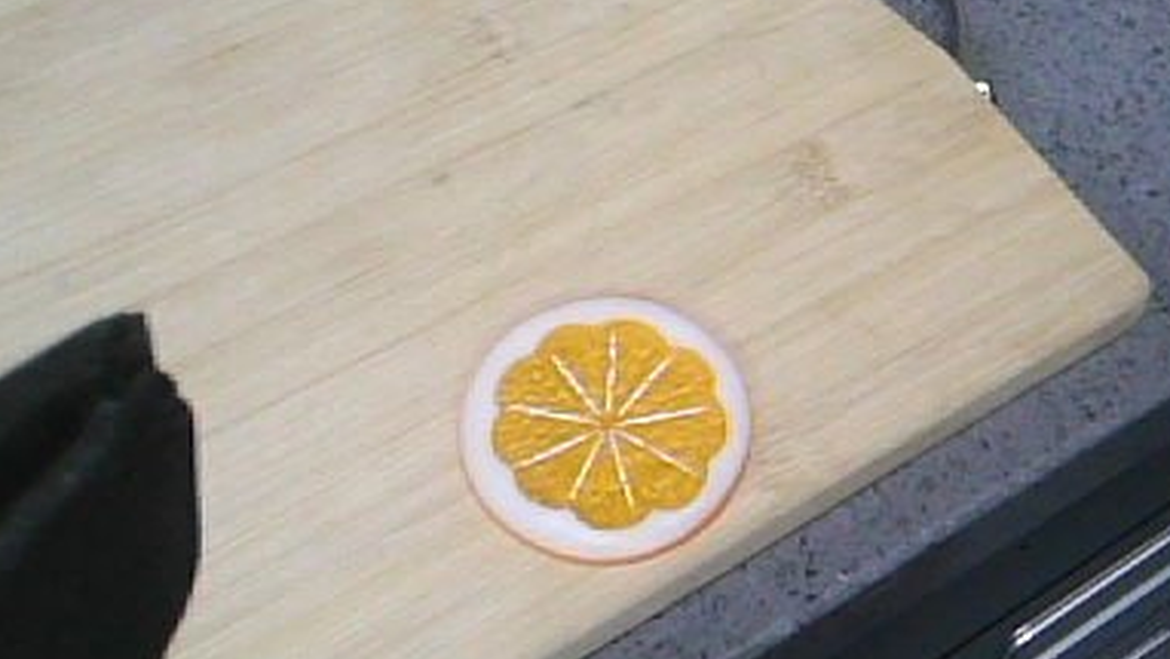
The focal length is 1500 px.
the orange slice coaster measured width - 2.2 inches
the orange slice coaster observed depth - 12.0 inches
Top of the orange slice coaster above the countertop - 0.6 inches
